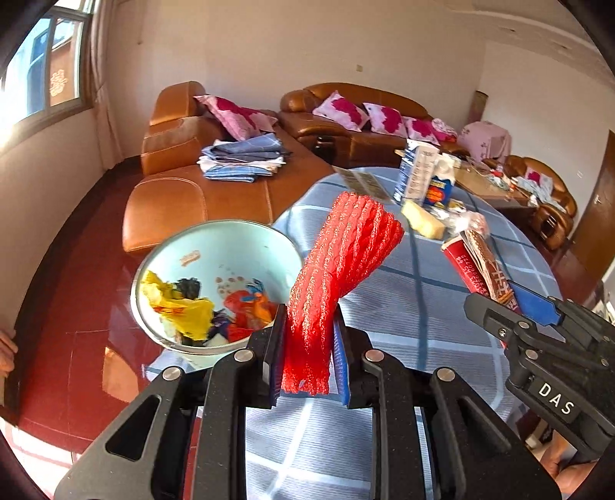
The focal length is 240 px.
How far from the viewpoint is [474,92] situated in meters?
2.69

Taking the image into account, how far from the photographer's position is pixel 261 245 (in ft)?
1.18

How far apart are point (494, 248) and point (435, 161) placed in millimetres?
213

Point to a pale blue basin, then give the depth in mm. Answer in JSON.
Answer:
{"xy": [231, 239], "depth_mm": 360}

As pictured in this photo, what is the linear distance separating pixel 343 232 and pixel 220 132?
141.9cm

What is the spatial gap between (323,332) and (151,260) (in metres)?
0.28

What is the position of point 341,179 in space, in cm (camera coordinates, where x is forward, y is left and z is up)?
(45.7, -6.6, 14.7)

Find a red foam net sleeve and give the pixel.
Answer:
[338, 269]

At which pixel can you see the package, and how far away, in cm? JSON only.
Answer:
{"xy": [481, 265], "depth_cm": 12.2}

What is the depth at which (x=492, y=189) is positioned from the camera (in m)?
1.25

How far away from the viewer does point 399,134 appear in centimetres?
216.9

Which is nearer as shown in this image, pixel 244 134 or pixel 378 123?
pixel 244 134

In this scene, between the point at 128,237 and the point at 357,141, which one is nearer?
the point at 128,237

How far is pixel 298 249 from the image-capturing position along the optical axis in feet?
1.02

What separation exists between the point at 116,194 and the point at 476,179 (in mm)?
2934

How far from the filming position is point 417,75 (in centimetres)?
233.2

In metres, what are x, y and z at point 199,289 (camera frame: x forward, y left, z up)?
(0.349, 0.173, -0.059)

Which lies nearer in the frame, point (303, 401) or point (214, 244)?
point (303, 401)

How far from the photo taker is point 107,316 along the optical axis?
761 mm

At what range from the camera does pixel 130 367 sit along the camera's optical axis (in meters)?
0.63
